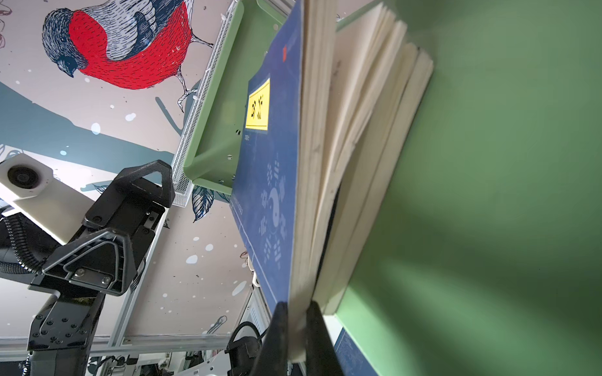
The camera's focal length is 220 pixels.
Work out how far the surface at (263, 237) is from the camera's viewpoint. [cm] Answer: 12.1 cm
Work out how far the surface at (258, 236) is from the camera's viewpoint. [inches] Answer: 5.2 in
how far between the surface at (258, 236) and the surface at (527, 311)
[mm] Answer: 113 mm
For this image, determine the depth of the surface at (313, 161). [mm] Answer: 73 mm
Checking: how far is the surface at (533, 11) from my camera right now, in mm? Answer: 79 mm
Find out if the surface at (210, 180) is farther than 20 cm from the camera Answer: yes
